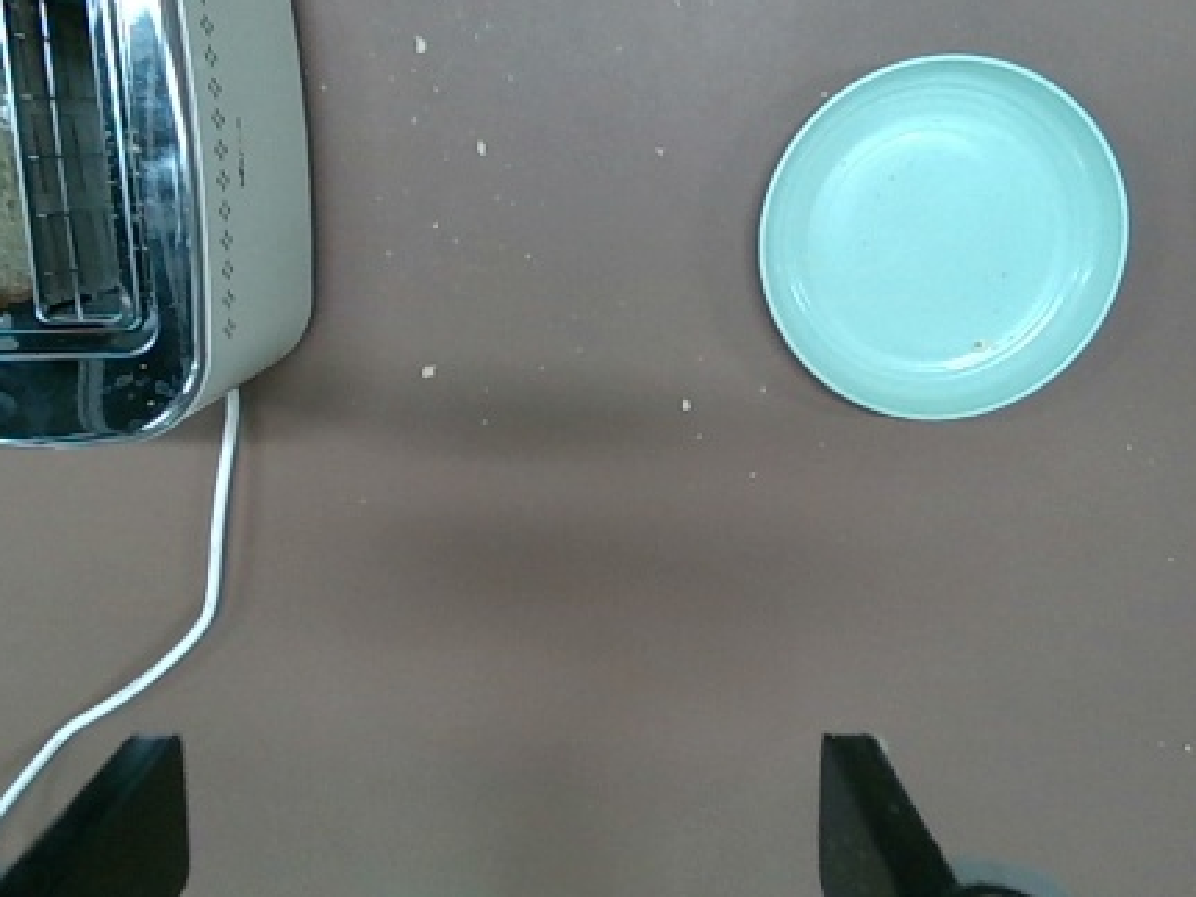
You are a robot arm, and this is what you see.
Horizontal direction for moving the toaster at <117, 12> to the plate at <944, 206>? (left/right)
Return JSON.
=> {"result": "right"}
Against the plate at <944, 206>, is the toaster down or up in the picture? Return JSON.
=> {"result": "up"}
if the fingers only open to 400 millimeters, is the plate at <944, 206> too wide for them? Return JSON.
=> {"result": false}
